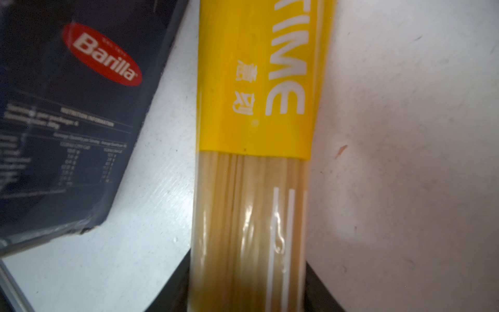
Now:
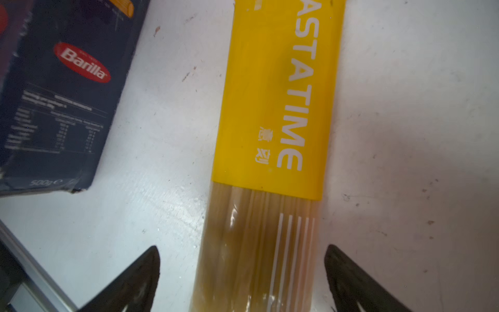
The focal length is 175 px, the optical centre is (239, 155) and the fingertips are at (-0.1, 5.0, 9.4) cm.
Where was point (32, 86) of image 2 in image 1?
[25, 96]
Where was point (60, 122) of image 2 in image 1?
[67, 147]
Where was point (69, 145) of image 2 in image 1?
[79, 178]
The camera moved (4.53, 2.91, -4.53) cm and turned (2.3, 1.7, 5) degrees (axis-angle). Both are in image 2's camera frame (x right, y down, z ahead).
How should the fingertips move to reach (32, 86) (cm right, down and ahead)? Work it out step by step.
Same point in image 1: (25, 96)
Lens distortion: small
With the camera's turn undone = (25, 96) rotated by (-2.3, -1.7, -5) degrees = (10, 121)
Disparity in y = 121 - 86 = 35 px
Pixels from centre = 121 - 155 = -34 px
Depth = (focal length * move down - pixels from centre * move ahead) / disparity = (175 * 2.91 - (-34) * (-4.53)) / 35 = (509.25 - 154.02) / 35 = 355.23 / 35 = 10.1 cm
Right of the camera: about -12.0 cm
Down from the camera: about -3.8 cm
Offset = (right, down, depth) - fingertips = (-12.0, -3.8, 10.1) - (-0.1, 5.0, 9.4) = (-11.9, -8.8, 0.7) cm
If I closed now, would that point be between the fingertips? no
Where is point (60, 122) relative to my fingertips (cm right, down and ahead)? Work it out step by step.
Same point in image 1: (67, 147)
Lens distortion: small
With the camera's turn undone = (67, 147) rotated by (-2.3, -1.7, -5) degrees = (57, 170)
Disparity in y = 170 - 122 = 48 px
Pixels from centre = 170 - 155 = 15 px
Depth = (focal length * move down - pixels from centre * move ahead) / disparity = (175 * 2.91 - 15 * (-4.53)) / 48 = (509.25 - (-67.95)) / 48 = 577.2 / 48 = 12.0 cm
Right of the camera = (x - centre x) * depth / focal length = (60 - 239) * 12.0 / 175 = -12.3 cm
Down from the camera = (y - centre y) * depth / focal length = (122 - 155) * 12.0 / 175 = -2.3 cm
Offset = (right, down, depth) - fingertips = (-12.3, -2.3, 12.0) - (-0.1, 5.0, 9.4) = (-12.2, -7.3, 2.6) cm
If I closed now, would that point be between the fingertips? no
